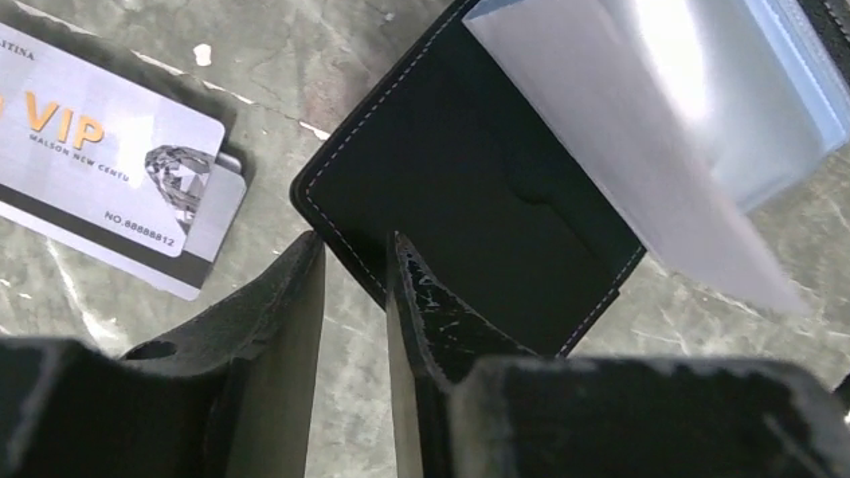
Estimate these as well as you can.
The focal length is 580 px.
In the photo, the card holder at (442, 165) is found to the right of the gripper.
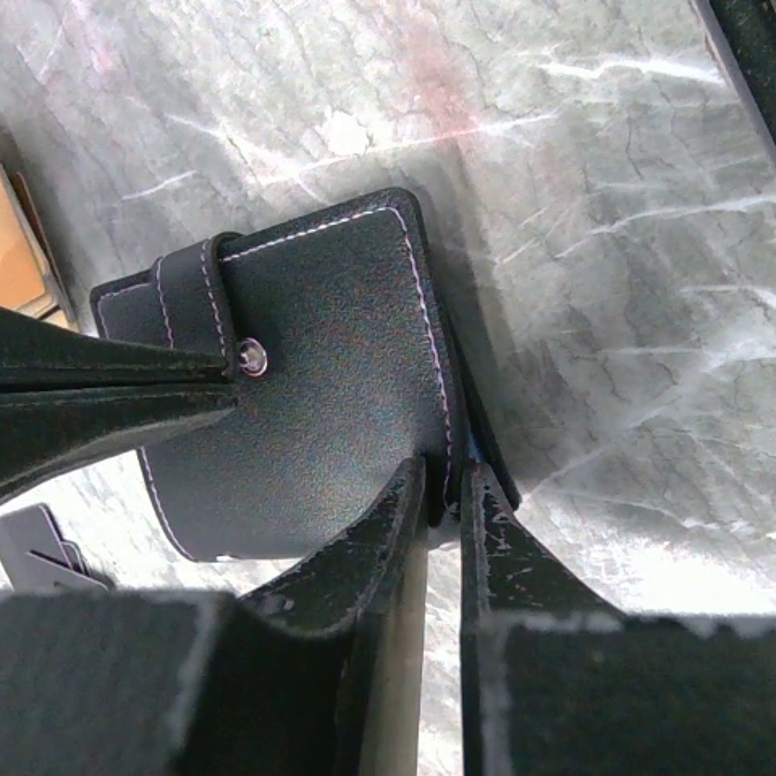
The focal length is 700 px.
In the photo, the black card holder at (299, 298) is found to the left of the gripper.
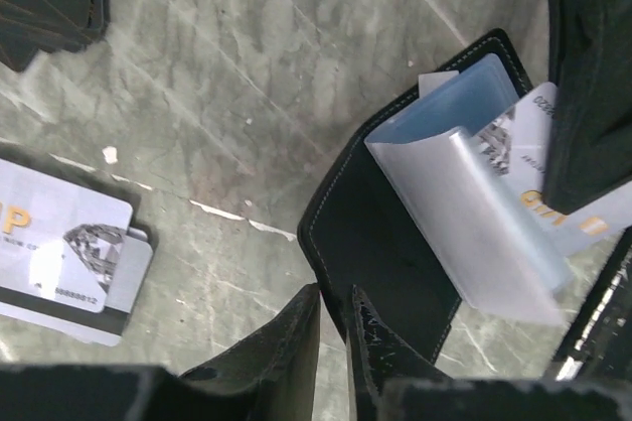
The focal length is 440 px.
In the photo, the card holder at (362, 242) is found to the right of the gripper.
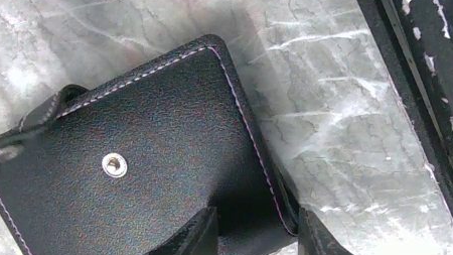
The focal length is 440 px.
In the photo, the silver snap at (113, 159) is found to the left of the gripper.
